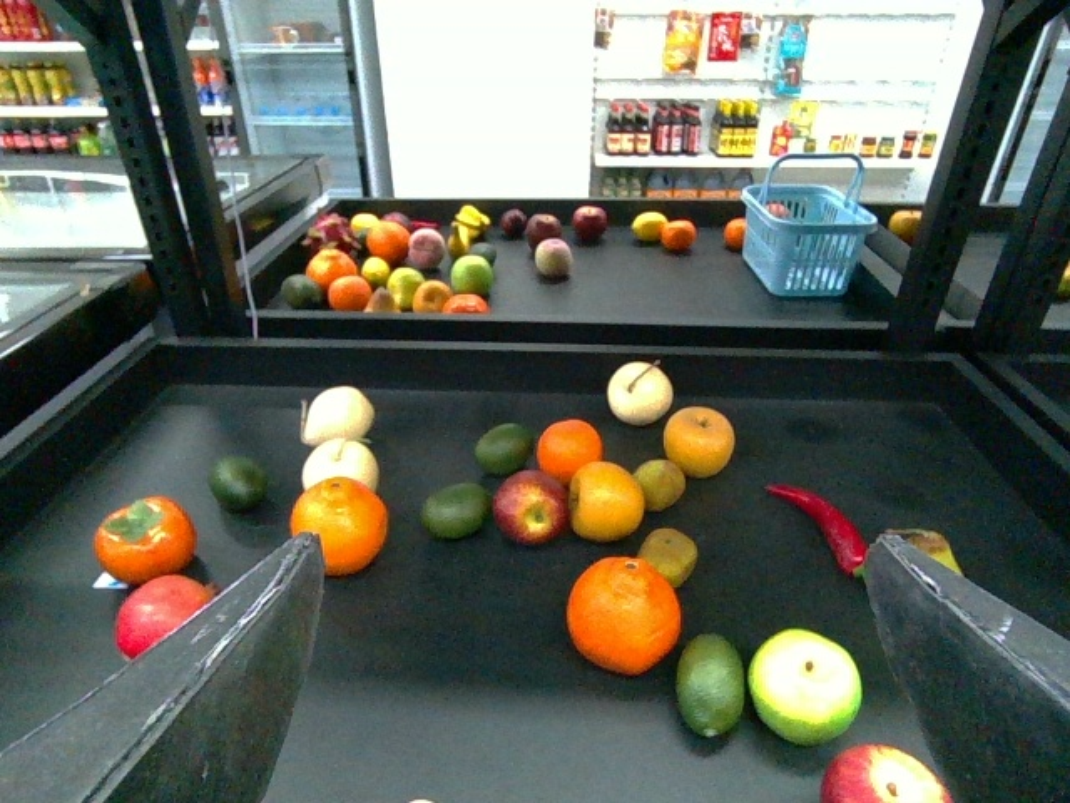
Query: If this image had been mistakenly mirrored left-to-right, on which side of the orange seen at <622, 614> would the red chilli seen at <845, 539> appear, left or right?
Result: left
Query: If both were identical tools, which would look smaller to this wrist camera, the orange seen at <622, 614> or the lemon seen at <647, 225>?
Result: the lemon
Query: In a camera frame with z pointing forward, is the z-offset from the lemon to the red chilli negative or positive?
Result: negative
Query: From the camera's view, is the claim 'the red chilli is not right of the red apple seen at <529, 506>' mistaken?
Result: yes
